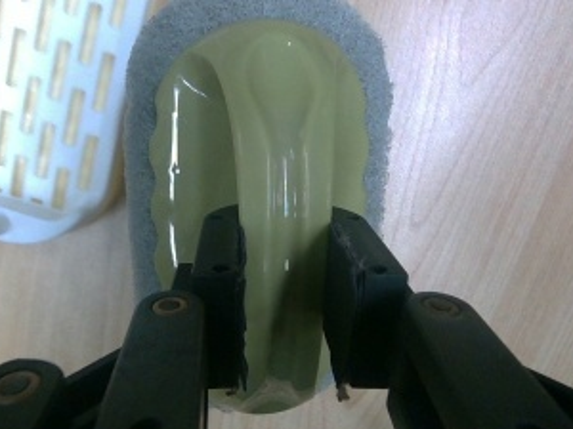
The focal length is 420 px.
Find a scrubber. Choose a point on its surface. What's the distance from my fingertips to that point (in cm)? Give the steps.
Where the fingertips would meet: pixel (280, 252), depth ≈ 11.2 cm
Scrubber: pixel (260, 88), depth ≈ 9.1 cm
Forward = object depth − fingertip depth = 9.1 − 11.2 = -2.1 cm
Right of the fingertips ≈ -0.6 cm
Down from the fingertips ≈ -3.7 cm
Total distance = √(forward² + right² + down²) = √((-2.1)² + (-0.6)² + (-3.7)²) = 4.3 cm
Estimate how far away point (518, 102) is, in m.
0.162
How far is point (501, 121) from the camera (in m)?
0.164
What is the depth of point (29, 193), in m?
0.168
